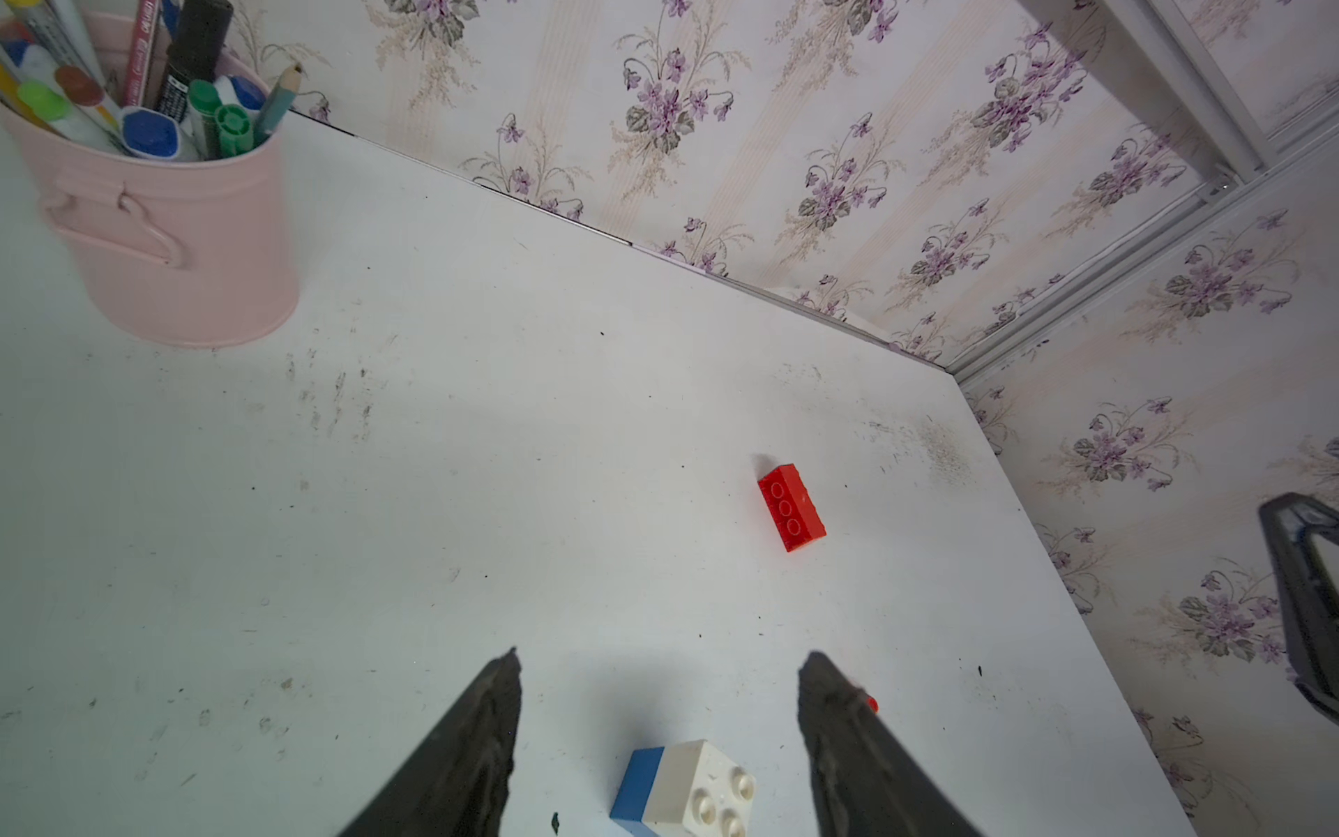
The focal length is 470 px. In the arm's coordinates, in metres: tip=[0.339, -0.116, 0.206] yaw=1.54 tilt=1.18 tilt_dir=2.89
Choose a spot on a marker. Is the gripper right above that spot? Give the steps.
Marker: pixel (150, 132)
Going straight down, the gripper lands at: (474, 752)
Error right in the picture ≈ -0.192 m
Error up in the picture ≈ 0.181 m
Picture right, in the arm's axes = (cos(yaw), sin(yaw)) = (cos(1.54), sin(1.54)) = (0.031, 1.000)
Picture up, in the arm's axes = (-sin(yaw), cos(yaw)) = (-1.000, 0.031)
Move = error right × picture right + error up × picture up = -0.192 × (0.031, 1.000) + 0.181 × (-1.000, 0.031) = (-0.187, -0.186) m
Target = tip + move = (0.339, -0.116) + (-0.187, -0.186) = (0.152, -0.302) m
Length of the move = √((-0.187)² + (-0.186)²) = 0.264 m
Lined up (within 0.02 m)? 0.264 ≥ 0.02, so no
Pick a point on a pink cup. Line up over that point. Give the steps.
Pink cup: pixel (174, 234)
Going straight down, the gripper lands at: (474, 752)
Error right in the picture ≈ -0.189 m
Error up in the picture ≈ 0.174 m
Picture right, in the arm's axes = (cos(yaw), sin(yaw)) = (cos(1.54), sin(1.54)) = (0.031, 1.000)
Picture up, in the arm's axes = (-sin(yaw), cos(yaw)) = (-1.000, 0.031)
Move = error right × picture right + error up × picture up = -0.189 × (0.031, 1.000) + 0.174 × (-1.000, 0.031) = (-0.180, -0.184) m
Target = tip + move = (0.339, -0.116) + (-0.180, -0.184) = (0.159, -0.300) m
Length of the move = √((-0.180)² + (-0.184)²) = 0.257 m
Lined up before the move (within 0.02 m)? 0.257 ≥ 0.02, so no
